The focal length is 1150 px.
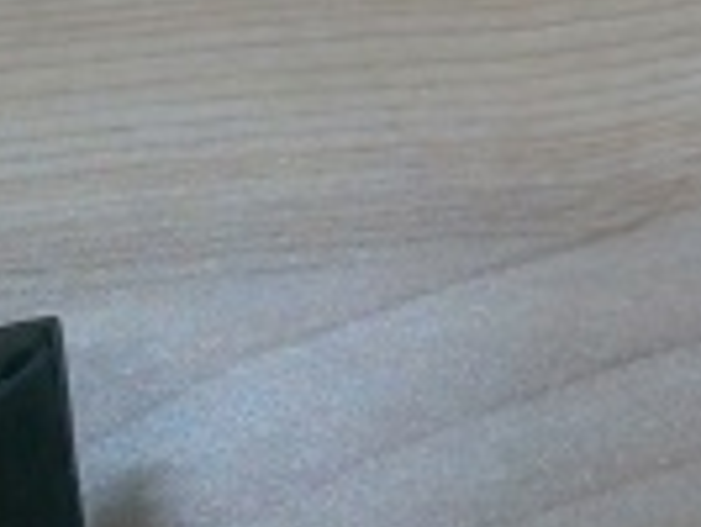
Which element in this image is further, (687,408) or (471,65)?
(471,65)

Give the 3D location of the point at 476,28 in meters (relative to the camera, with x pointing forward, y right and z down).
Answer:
(0.127, 0.014, -0.025)

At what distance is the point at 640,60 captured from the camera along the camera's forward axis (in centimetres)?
12.3

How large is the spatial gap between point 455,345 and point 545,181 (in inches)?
0.81

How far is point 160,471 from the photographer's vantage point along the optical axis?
0.105 meters

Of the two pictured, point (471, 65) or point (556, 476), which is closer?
point (556, 476)

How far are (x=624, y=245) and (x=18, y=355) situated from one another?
2.31 inches

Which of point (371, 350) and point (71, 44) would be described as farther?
point (71, 44)

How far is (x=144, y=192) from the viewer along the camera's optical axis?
0.393 feet

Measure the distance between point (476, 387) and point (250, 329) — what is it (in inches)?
0.88

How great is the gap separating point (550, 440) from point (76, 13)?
2.82 inches

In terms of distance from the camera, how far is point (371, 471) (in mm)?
103

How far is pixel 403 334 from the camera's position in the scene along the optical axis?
109 mm

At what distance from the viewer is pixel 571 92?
0.122 metres

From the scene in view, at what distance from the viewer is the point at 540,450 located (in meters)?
0.102

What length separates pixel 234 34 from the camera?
5.09 inches

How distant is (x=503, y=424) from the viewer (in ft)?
0.340

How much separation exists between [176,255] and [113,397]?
0.016m

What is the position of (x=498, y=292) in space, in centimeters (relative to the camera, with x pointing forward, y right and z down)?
(11.0, 1.4, 0.3)

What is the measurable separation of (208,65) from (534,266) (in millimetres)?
42

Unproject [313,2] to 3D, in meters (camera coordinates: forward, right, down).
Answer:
(0.131, -0.004, -0.029)
